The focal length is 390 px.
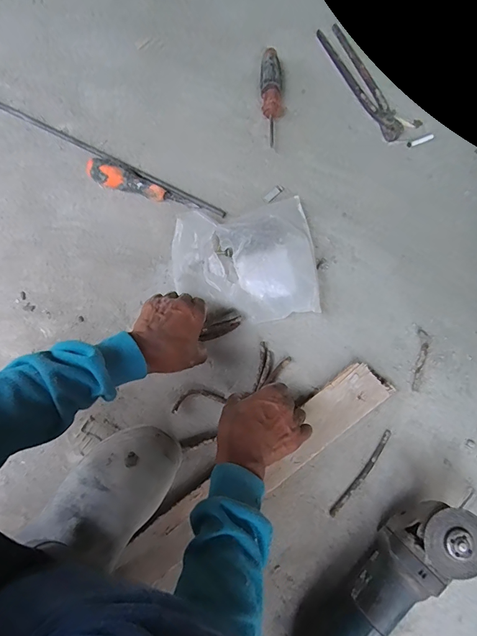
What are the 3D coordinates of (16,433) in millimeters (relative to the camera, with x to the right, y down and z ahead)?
(-194, 101, 338)

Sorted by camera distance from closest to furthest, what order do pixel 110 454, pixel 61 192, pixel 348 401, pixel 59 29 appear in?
1. pixel 110 454
2. pixel 348 401
3. pixel 61 192
4. pixel 59 29

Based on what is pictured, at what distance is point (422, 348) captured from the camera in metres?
0.53

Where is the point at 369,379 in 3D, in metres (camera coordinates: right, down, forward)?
(0.173, 0.082, 0.509)

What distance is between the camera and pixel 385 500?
496mm

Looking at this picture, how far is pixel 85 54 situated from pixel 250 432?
627 millimetres

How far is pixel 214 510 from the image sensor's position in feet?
1.09

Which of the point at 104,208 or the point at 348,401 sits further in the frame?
the point at 104,208

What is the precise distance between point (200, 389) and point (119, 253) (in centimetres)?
22.6

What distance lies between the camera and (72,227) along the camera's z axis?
1.831 feet

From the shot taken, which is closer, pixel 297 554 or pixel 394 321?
pixel 297 554

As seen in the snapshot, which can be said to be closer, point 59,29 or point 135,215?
point 135,215

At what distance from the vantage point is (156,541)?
47.0 centimetres

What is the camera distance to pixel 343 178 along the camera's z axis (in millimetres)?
579

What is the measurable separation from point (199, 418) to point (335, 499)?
0.20 meters

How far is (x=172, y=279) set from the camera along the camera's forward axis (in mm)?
542

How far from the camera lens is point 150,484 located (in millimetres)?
447

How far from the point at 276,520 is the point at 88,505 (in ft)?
0.75

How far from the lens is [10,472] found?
19.49 inches

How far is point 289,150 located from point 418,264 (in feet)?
0.84

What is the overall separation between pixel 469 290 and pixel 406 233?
0.392ft

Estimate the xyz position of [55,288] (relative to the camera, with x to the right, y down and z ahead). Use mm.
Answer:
(-256, -41, 540)

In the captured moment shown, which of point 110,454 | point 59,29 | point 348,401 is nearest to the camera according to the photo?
point 110,454
